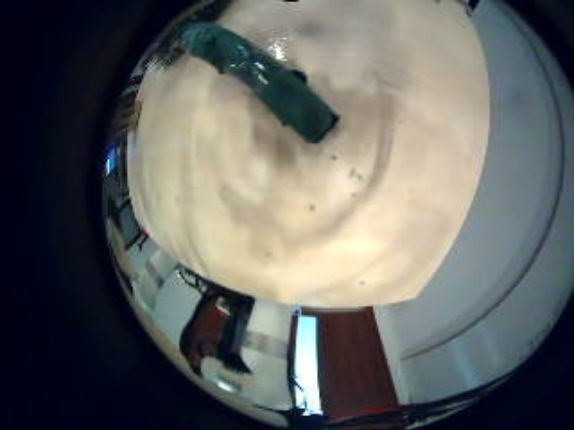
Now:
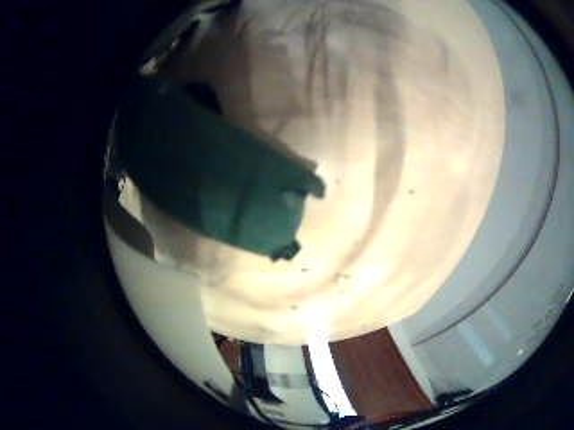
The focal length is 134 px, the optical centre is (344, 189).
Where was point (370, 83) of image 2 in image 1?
[376, 78]
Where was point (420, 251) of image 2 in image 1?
[409, 179]
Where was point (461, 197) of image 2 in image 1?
[437, 148]
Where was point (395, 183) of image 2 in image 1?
[387, 119]
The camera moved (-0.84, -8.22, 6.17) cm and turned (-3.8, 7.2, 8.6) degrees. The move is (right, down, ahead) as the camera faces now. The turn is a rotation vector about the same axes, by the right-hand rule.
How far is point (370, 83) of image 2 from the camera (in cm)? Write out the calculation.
In image 1: (376, 78)
Lens distortion: too large to triangulate
Estimated depth ≈ 4.2 cm
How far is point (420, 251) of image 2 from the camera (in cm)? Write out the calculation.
In image 1: (409, 179)
Lens distortion: too large to triangulate
Estimated depth ≈ 9.5 cm
